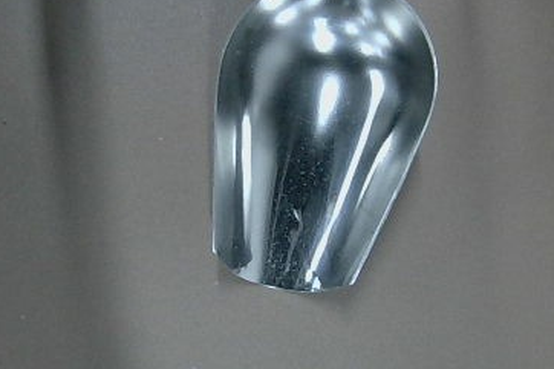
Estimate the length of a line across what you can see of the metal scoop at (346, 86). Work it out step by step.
True size ≈ 9.9 cm
Endpoints: (219, 72), (435, 96)
Apparent size = sqrt((435 - 219)^2 + (96 - 72)^2) = 217 px
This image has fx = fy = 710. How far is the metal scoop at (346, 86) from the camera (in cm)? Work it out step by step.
Distance from the camera = focal length * true size / apparent size = 710 * 9.9 / 217 = 32.4 cm
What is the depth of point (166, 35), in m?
0.350
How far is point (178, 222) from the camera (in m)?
0.354
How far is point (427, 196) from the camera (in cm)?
35.6
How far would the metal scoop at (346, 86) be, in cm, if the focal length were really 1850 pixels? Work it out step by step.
Distance from the camera = focal length * true size / apparent size = 1850 * 9.9 / 217 = 84.4 cm
